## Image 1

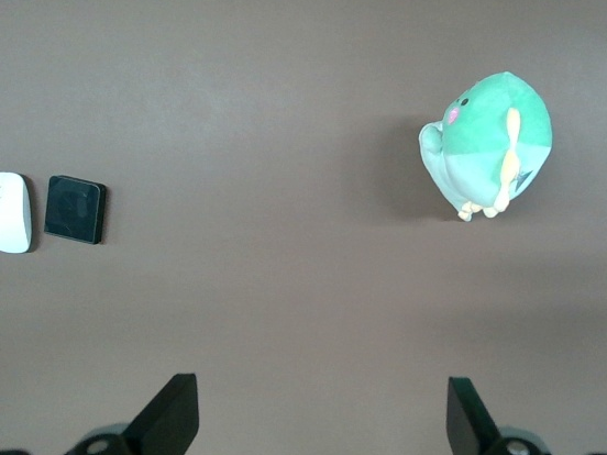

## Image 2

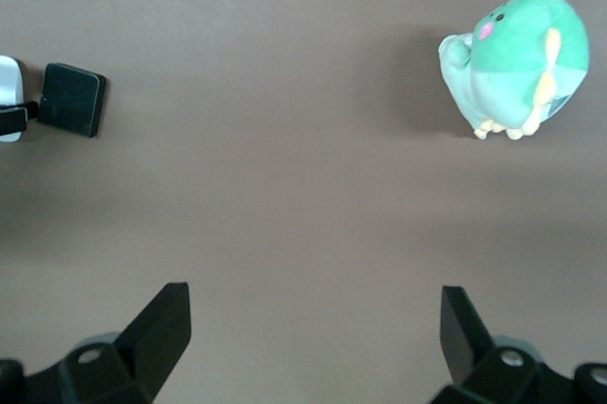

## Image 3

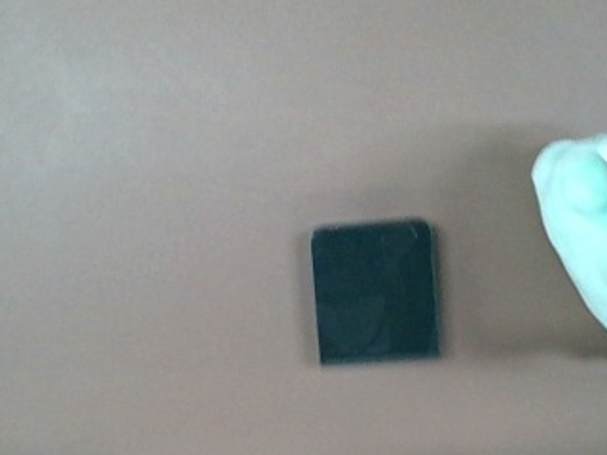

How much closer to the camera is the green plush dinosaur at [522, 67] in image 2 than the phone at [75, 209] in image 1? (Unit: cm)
20.7 centimetres

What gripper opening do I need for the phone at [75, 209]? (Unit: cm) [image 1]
7.9 centimetres

